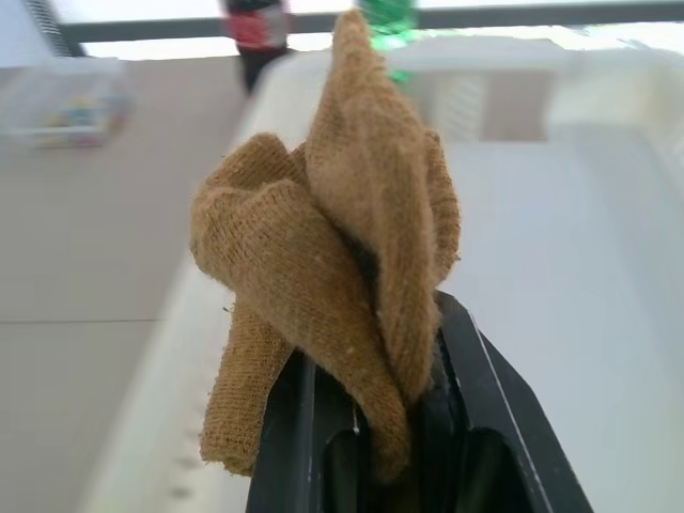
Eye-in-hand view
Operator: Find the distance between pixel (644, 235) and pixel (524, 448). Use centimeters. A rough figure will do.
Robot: 26 cm.
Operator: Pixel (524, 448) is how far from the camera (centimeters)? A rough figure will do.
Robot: 5 cm.
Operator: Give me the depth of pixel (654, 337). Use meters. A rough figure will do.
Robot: 0.21 m.
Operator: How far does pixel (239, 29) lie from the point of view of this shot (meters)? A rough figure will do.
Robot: 0.39 m.
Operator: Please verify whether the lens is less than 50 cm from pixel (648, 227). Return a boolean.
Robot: True
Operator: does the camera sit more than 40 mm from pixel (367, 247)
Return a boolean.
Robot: True
